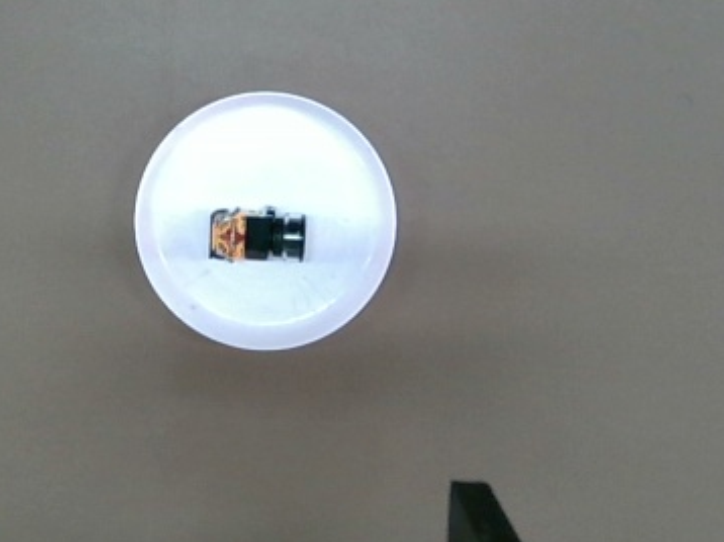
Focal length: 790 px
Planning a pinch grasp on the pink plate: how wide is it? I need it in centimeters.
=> 18.5 cm.
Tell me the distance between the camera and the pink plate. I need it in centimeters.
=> 57.5 cm.
